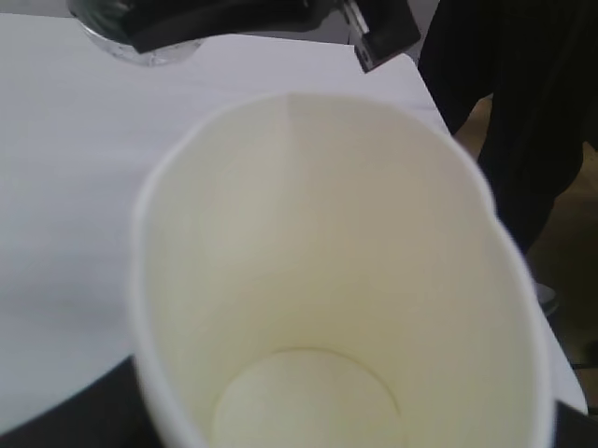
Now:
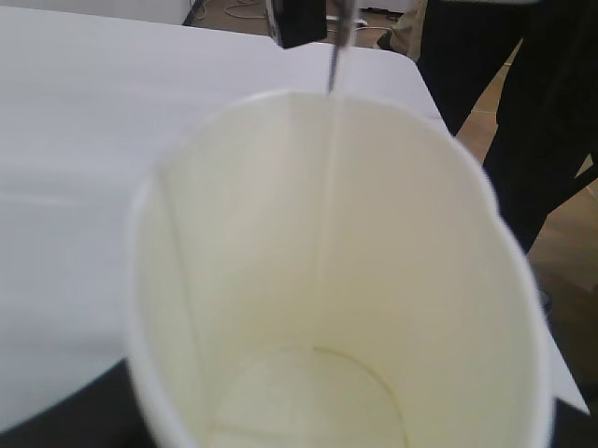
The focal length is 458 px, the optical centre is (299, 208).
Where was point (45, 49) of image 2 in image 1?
[63, 52]
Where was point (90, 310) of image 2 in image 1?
[115, 280]
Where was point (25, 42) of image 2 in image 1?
[44, 47]
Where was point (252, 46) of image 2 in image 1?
[257, 46]
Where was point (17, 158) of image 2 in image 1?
[43, 150]
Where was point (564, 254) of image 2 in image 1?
[570, 249]
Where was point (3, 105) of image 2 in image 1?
[27, 104]
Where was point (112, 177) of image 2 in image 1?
[130, 166]
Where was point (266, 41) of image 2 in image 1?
[270, 41]
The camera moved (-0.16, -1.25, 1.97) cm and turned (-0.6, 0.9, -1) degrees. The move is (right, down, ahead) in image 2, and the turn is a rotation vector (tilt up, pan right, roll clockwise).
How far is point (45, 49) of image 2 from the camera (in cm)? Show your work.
Same point in image 1: (63, 52)
Lens distortion: small
With the camera's turn undone = (63, 52) rotated by (0.6, -0.9, 1) degrees = (56, 41)
Shift in x = 56 - 45 = 11 px
Pixels from centre = 56 - 299 = -243 px
Depth = (focal length × move right - pixels from centre × move ahead) / shift = (458 × (-0.16) - (-243) × 1.97) / 11 = (-73.28 - (-478.71)) / 11 = 405.43 / 11 = 36.9 cm
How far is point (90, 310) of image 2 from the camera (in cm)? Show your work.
Same point in image 1: (115, 280)
Lens distortion: small
With the camera's turn undone = (115, 280) rotated by (0.6, -0.9, 1) degrees = (106, 272)
Shift in y = 272 - 310 = -38 px
Pixels from centre = 272 - 208 = 64 px
Depth = (focal length × move down - pixels from centre × move ahead) / shift = (458 × (-1.25) - 64 × 1.97) / (-38) = (-572.5 - 126.08) / (-38) = -698.58 / (-38) = 18.4 cm
